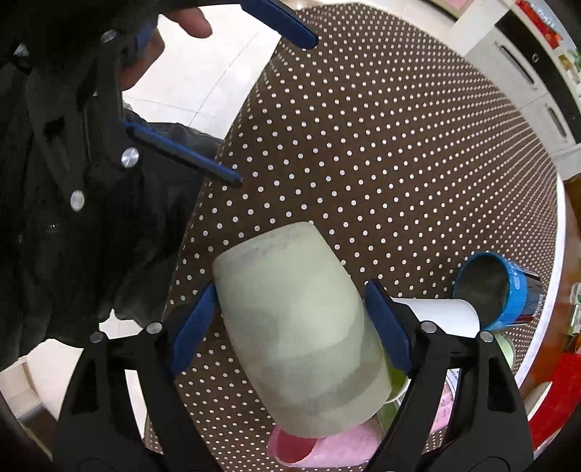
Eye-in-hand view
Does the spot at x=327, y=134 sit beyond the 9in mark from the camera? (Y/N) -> N
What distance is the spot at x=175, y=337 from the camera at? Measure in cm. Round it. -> 7cm
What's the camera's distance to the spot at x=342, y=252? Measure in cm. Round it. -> 17cm
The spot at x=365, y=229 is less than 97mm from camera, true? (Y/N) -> N
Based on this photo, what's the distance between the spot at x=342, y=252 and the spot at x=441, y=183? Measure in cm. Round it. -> 13cm
